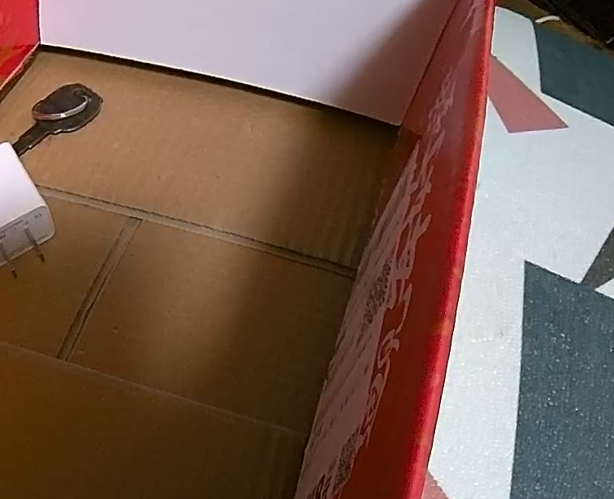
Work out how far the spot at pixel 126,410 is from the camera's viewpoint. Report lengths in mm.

~203 millimeters

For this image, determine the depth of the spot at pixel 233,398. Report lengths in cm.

~21.1 centimeters

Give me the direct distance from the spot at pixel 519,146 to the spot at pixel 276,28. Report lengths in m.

~0.155 meters

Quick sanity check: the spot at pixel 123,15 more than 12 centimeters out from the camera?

yes

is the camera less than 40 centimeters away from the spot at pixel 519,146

yes

